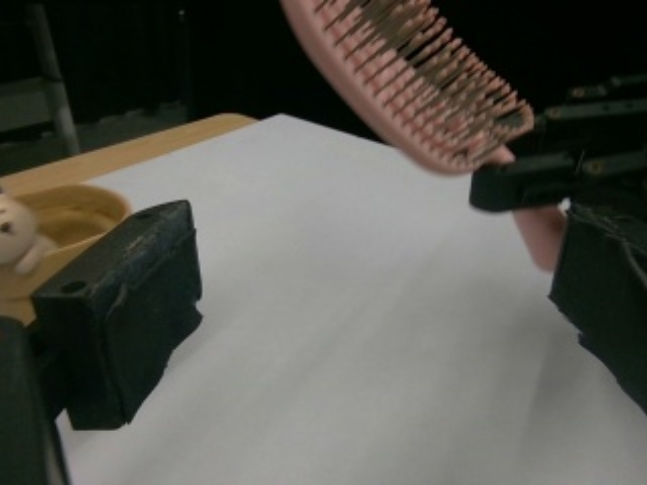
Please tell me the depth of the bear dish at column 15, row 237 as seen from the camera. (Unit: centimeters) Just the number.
17.8
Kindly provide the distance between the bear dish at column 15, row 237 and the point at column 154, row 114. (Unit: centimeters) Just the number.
250.5
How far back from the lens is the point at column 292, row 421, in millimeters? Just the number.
221
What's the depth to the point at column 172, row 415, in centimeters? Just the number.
22.0
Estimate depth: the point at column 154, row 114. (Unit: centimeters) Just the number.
244.6
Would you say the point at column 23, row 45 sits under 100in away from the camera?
Yes
